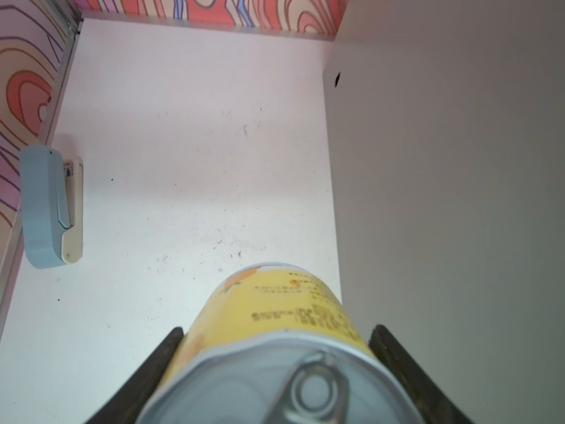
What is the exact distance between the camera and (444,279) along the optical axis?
18.2 cm

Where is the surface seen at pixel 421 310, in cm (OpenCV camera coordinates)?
(11.6, 7.7, 20.5)

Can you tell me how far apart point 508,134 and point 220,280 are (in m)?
0.331

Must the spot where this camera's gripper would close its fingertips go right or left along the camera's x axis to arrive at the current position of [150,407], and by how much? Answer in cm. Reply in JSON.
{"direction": "left", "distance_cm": 2.6}

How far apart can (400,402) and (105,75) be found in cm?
55.7

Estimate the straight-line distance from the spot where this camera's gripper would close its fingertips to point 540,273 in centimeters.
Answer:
13.8

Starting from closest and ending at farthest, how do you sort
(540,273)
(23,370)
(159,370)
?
(159,370), (540,273), (23,370)

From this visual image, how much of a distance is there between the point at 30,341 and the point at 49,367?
0.042 metres

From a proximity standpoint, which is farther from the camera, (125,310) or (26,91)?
(26,91)

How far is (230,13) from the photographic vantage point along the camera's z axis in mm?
471

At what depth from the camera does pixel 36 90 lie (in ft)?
1.317

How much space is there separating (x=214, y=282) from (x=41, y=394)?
0.240 meters

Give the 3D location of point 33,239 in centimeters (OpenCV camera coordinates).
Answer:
(-31.1, 3.1, 28.3)

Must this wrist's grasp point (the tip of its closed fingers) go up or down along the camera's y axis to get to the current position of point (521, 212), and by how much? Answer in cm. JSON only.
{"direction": "up", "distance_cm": 4.9}

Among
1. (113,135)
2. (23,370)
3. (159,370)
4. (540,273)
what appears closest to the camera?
(159,370)

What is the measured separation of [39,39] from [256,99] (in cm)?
40.0

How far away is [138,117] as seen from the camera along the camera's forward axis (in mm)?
394

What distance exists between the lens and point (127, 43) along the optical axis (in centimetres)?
42.7

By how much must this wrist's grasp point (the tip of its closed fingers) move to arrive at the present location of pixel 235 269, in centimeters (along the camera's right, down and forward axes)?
(-6.7, 3.0, 25.9)

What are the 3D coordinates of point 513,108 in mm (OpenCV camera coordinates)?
(128, -54, 136)

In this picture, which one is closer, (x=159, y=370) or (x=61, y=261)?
(x=159, y=370)

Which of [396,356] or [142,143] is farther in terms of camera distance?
[142,143]

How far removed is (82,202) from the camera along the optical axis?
346 millimetres

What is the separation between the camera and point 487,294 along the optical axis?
0.150m

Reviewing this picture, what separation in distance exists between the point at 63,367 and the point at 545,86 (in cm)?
51.1

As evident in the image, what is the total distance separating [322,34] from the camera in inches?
19.86

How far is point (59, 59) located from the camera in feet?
1.458
